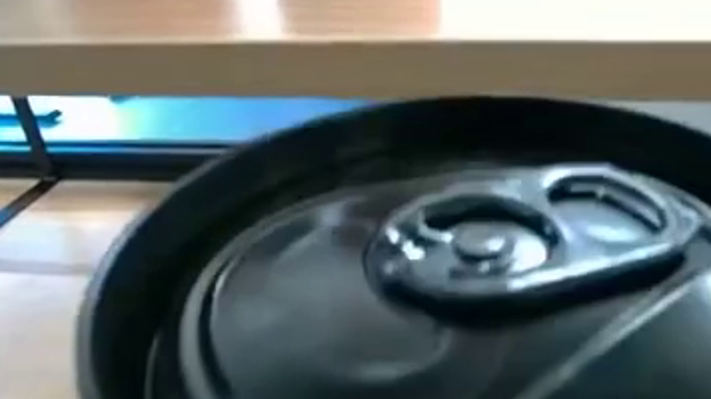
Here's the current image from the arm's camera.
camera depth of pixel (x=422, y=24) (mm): 133
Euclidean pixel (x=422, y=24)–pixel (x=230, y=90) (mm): 42
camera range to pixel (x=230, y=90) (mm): 141
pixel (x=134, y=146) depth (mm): 434
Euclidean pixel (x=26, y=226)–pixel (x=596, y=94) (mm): 360
